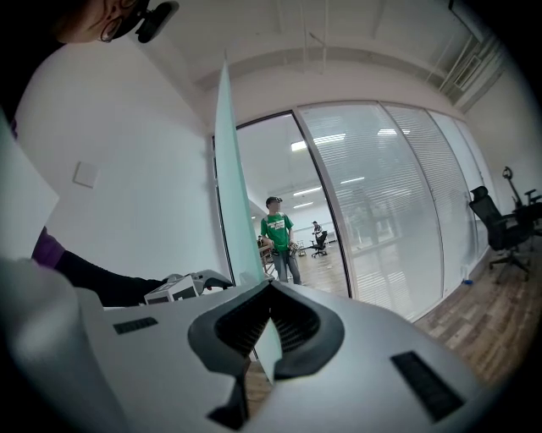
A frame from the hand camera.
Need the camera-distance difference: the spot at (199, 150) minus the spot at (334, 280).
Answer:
-1.512 meters
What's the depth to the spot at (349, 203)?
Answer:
0.894 meters
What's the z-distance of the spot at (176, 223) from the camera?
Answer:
0.659 meters
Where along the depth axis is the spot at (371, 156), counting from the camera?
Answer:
0.896 meters
